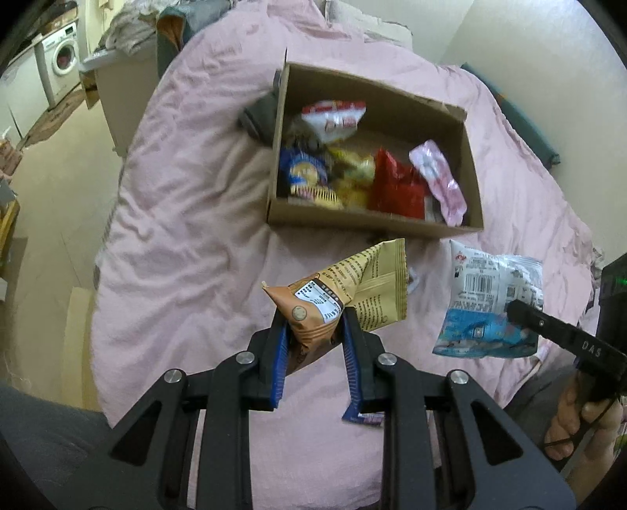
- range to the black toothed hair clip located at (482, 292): Not visible
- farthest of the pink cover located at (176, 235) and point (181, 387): The pink cover located at (176, 235)
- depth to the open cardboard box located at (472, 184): 29 centimetres
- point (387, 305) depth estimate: 15 centimetres
